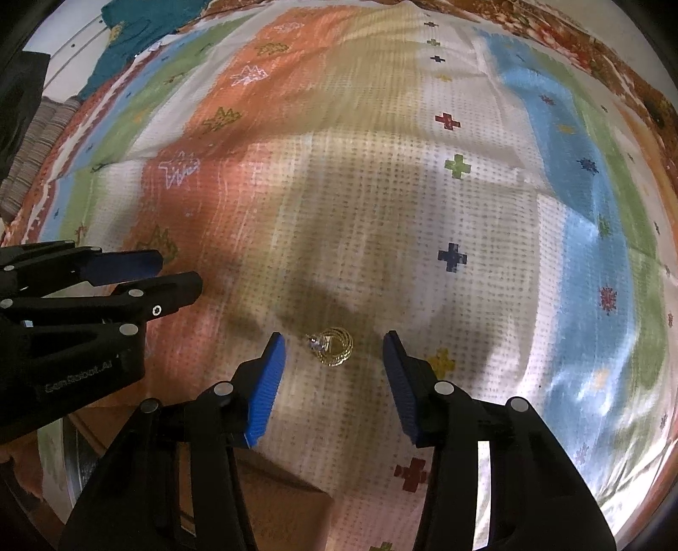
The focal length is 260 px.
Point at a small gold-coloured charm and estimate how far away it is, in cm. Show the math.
Location: (330, 345)
Edge pixels: (313, 352), (352, 340)
Apparent span = √((352 - 313)² + (352 - 340)²) = 41 px
Actual span ≈ 2.0 cm
Depth = focal length × actual span / apparent span = 260 × 2.0 / 41 = 12.7 cm
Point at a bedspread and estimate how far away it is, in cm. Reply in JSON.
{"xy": [469, 188], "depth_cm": 13.3}
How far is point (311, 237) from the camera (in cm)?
14.2
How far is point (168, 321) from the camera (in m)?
0.136
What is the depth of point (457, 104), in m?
0.159
